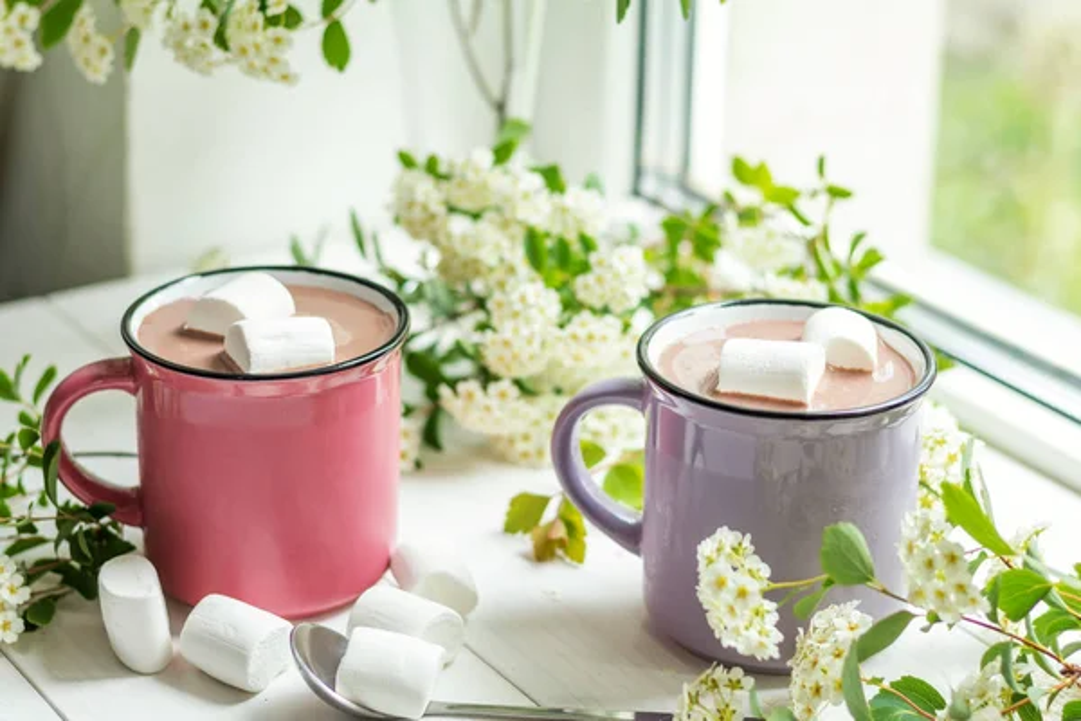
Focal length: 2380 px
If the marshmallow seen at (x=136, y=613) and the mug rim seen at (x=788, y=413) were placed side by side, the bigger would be the mug rim.
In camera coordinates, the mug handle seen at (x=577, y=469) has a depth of 73 cm.
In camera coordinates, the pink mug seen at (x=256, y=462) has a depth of 69 cm.
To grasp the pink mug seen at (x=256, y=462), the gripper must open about 11 cm.
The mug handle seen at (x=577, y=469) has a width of 3 cm.
